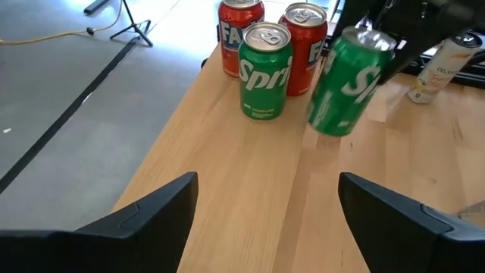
What's the actual width across the green Sprite can?
[A] 1.3in
[B] 0.7in
[C] 2.4in
=> C
Please estimate the real-world length of the green Sprite can, taking its longest visible dimension.
[A] 7.7in
[B] 5.1in
=> B
